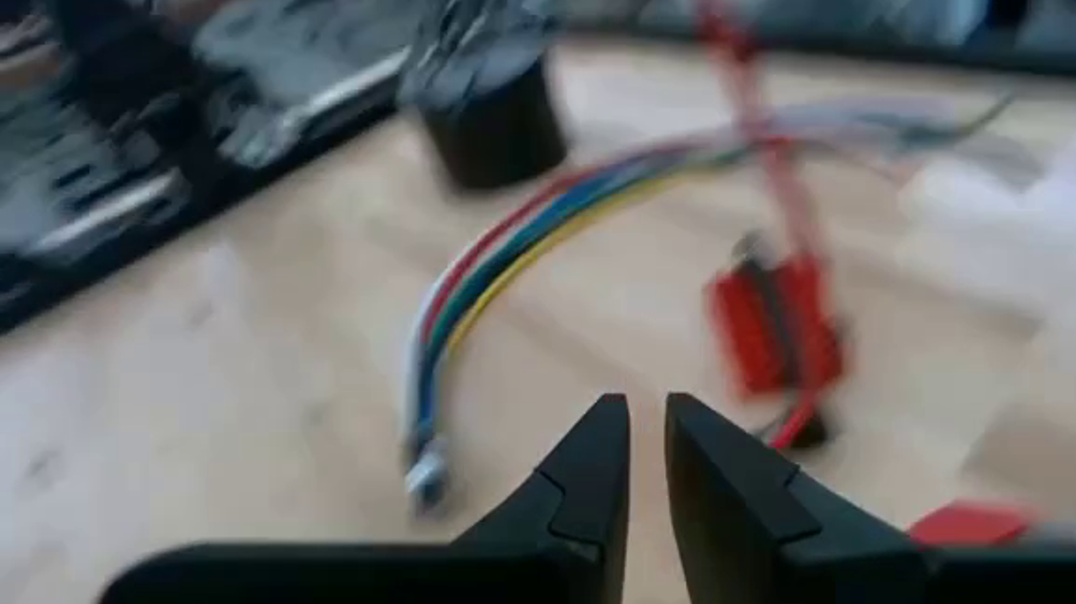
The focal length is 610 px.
Dragging both straight at the camera, does the black spool located at (x=482, y=96) reach it after the small red ridged block located at (x=743, y=327)?

Yes.

To line the black spool located at (x=482, y=96) up horizontally with the small red ridged block located at (x=743, y=327) in the image, which way should it not slide, right or left?

Left.

If a cord tied at the lens exactly reached the small red ridged block located at (x=743, y=327), would it be too short for the black spool located at (x=482, y=96)?

Yes.

Which would survive longer if the image were gradually cropped from the right: the small red ridged block located at (x=743, y=327) or the black spool located at (x=482, y=96)?

The black spool.

